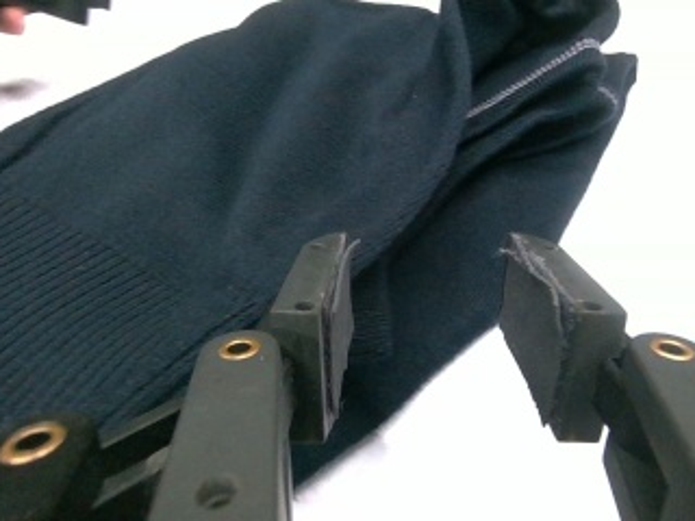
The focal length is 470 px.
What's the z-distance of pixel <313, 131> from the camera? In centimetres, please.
About 21.1 cm from the camera.
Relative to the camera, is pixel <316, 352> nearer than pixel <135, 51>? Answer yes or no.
Yes.
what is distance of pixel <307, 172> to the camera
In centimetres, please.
It's about 19.9 cm away.
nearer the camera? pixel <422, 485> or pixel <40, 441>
Pixel <40, 441> is in front.
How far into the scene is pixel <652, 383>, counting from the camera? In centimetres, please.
5.9 cm, roughly.
